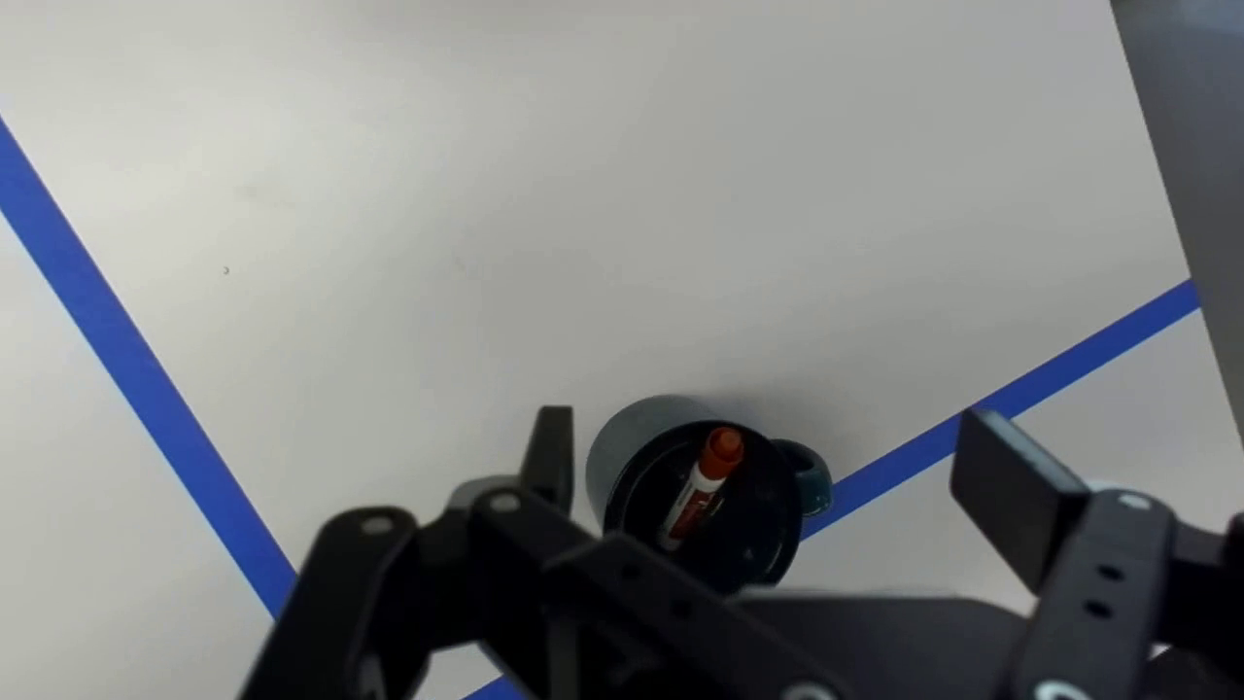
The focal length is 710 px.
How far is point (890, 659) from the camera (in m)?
0.085
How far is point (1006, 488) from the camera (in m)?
0.138
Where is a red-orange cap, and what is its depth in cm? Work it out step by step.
Location: (723, 448)
Edges: (711, 480), (733, 428)
Size in the image = √((733 − 711)² + (480 − 428)²) = 56 px
Physical size ≈ 2.8 cm
Depth = focal length × physical size ÷ size in the image = 710 × 2.8 ÷ 56 = 35.5 cm
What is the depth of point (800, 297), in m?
0.443
